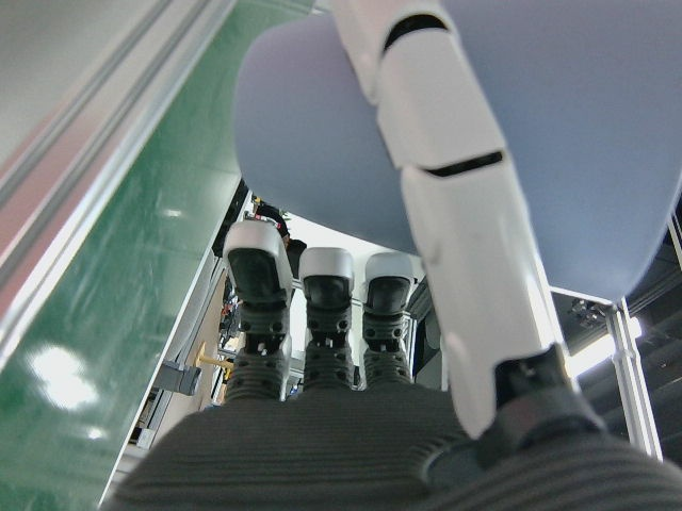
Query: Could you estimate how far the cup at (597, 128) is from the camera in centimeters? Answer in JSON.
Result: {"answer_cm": 9.0}
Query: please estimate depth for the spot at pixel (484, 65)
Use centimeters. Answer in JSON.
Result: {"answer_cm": 9.3}
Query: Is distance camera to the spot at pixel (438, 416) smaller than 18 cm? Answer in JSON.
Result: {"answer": true}
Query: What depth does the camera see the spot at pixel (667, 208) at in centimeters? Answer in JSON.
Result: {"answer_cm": 9.3}
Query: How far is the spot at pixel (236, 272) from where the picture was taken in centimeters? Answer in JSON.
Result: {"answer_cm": 17.2}
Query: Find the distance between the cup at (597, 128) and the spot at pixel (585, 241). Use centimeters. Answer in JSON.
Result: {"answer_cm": 2.3}
